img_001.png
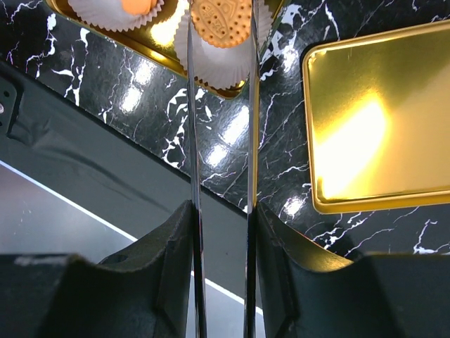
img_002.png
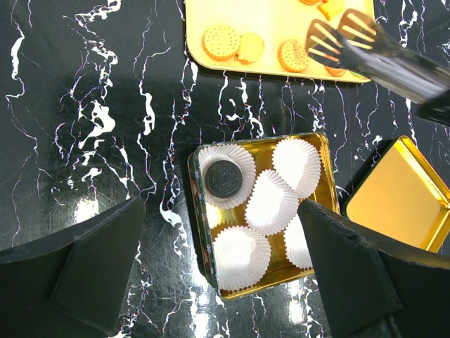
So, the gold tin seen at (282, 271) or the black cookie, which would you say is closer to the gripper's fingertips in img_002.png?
the black cookie

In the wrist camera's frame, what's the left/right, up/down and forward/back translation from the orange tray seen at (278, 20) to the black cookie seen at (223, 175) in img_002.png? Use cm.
left 7.9 centimeters; down 22.4 centimeters; back 6.4 centimeters

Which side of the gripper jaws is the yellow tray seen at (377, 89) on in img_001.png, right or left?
right

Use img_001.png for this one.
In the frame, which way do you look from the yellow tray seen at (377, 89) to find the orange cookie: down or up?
up

